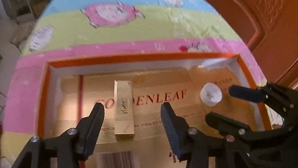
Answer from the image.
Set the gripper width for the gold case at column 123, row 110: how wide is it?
0.017 m
